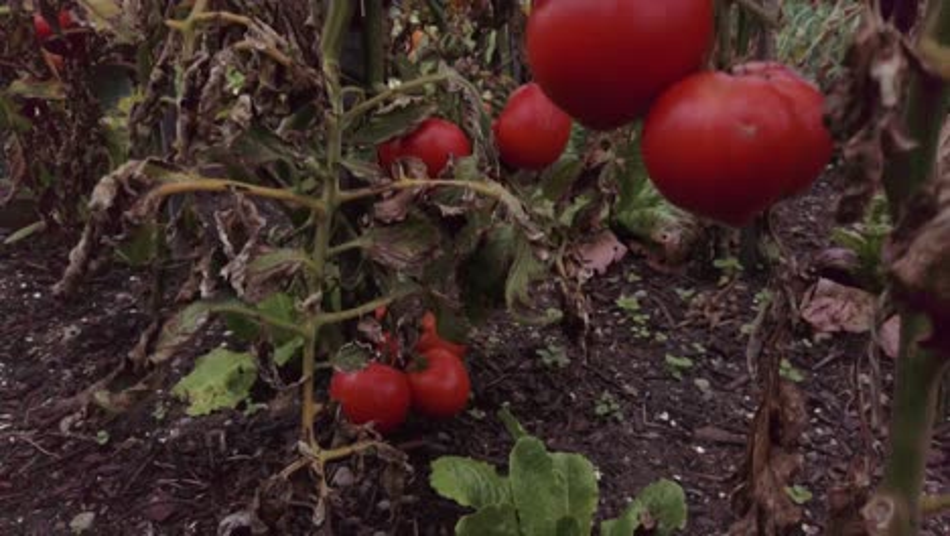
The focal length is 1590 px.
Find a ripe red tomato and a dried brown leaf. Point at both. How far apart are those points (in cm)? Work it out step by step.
Ripe red tomato: pixel (731, 145), depth ≈ 67.5 cm
Dried brown leaf: pixel (839, 307), depth ≈ 158.4 cm
Gap in the image plane ≈ 26.9 cm
Depth gap = 158.4 - 67.5 = 90.9 cm
Straight-line distance = √(gap in the image plane² + depth gap²) = √(26.9² + 90.9²) = 94.8 cm
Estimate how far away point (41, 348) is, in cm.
154.2
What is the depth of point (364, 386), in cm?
117.6
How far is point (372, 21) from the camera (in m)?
1.152
